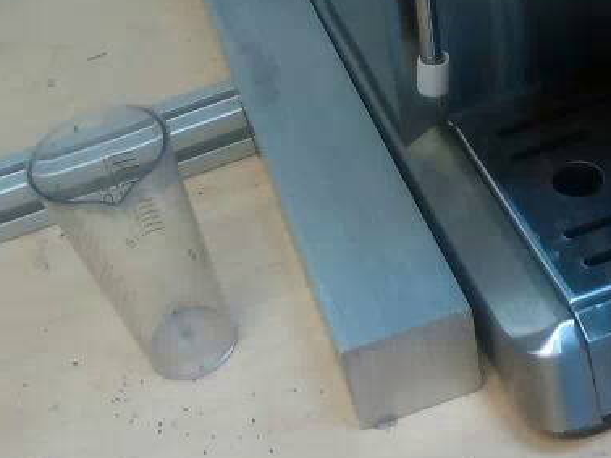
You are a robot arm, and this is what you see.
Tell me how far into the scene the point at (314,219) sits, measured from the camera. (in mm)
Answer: 400 millimeters
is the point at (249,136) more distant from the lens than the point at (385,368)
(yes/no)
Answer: yes
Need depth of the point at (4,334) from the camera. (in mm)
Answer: 464 millimeters
